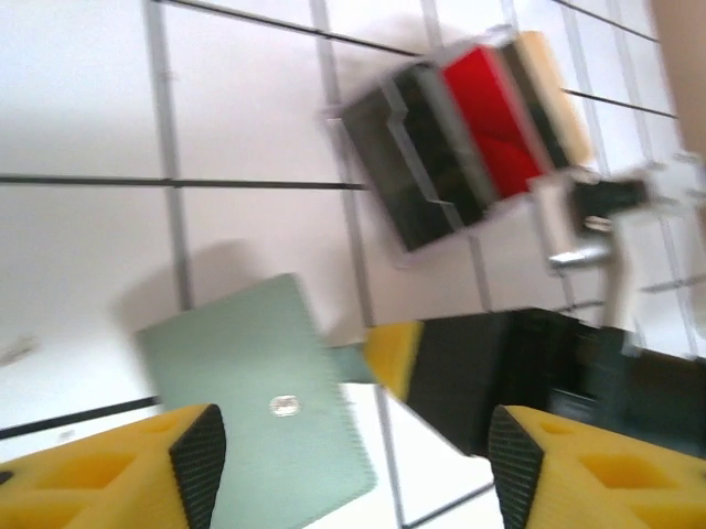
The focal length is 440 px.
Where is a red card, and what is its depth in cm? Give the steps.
Pixel: (483, 90)
Edges: (466, 54), (526, 181)
Size in pixels = sqrt((526 - 466)^2 + (181 - 54)^2) = 140 px
Real size ≈ 8.1 cm
Depth = focal length * real size / size in pixels = 440 * 8.1 / 140 = 25.5 cm
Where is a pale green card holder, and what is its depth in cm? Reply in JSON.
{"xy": [236, 353], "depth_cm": 19.1}
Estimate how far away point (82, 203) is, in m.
0.189
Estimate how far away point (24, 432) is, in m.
0.166
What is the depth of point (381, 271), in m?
0.265
